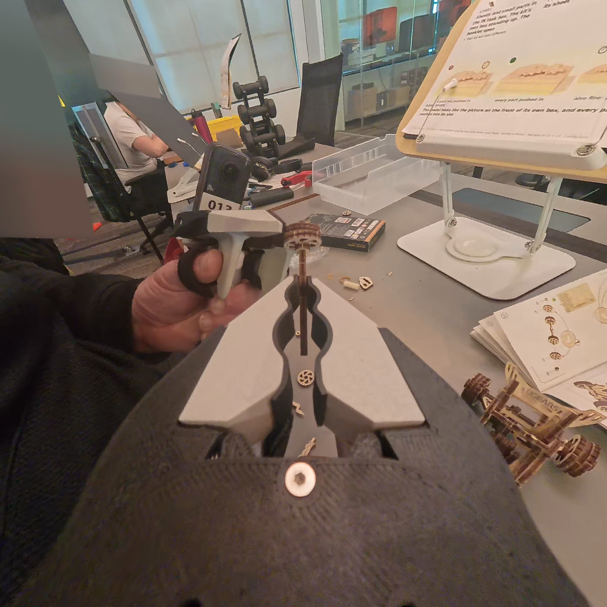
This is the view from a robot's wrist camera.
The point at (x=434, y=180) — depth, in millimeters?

Roughly 691 mm.

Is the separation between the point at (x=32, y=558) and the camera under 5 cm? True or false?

False.

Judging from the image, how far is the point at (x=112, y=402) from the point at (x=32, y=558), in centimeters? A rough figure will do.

Roughly 9 cm.

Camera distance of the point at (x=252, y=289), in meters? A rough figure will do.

Roughly 0.22 m.

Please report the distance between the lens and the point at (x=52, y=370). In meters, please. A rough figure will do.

Roughly 0.17 m.

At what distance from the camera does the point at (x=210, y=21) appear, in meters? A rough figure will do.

Roughly 3.66 m.

